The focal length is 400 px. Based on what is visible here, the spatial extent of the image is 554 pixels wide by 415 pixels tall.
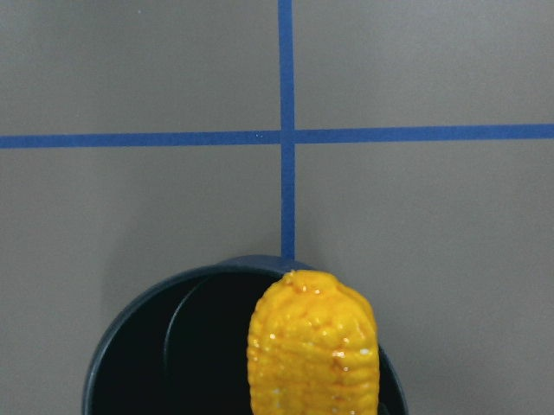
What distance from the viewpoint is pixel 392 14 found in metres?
0.28

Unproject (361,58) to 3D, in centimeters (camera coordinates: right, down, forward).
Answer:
(5.9, -10.4, 28.2)

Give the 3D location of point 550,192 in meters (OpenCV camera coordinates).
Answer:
(0.185, -0.009, 0.269)

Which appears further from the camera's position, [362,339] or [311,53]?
[311,53]

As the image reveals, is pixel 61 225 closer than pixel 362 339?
No

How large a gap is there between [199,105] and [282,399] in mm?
215

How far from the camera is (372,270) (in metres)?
0.28

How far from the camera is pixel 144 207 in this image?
0.997 feet

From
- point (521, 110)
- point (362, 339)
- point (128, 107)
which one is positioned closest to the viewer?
point (362, 339)

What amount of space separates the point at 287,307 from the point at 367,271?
0.14 metres

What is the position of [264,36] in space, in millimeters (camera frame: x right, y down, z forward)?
(-9, -123, 290)

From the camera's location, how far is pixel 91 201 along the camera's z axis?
0.31m

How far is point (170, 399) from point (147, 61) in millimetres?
247

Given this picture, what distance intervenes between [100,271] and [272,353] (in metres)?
0.20

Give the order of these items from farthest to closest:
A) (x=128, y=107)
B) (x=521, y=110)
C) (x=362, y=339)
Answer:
(x=128, y=107)
(x=521, y=110)
(x=362, y=339)

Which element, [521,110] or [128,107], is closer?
[521,110]

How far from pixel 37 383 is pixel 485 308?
346 millimetres

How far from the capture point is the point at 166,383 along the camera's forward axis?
0.921 feet

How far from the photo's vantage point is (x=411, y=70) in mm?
278

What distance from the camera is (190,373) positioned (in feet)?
0.93

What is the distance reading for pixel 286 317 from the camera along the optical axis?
156mm

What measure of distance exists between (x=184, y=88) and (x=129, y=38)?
0.06 m

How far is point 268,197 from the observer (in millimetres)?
292
